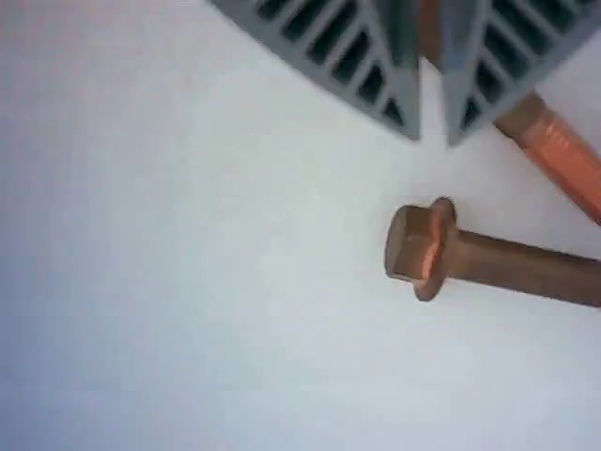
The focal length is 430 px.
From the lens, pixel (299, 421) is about 15.5 cm away.
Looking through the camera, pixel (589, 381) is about 16.3 cm away.
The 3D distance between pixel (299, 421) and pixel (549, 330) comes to 10.5 cm.
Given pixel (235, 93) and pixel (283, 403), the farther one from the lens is pixel (235, 93).
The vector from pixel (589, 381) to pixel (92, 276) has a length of 19.9 cm.
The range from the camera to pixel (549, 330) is 17.0 cm.
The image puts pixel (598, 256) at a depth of 18.4 cm.
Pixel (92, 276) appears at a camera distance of 17.3 cm.
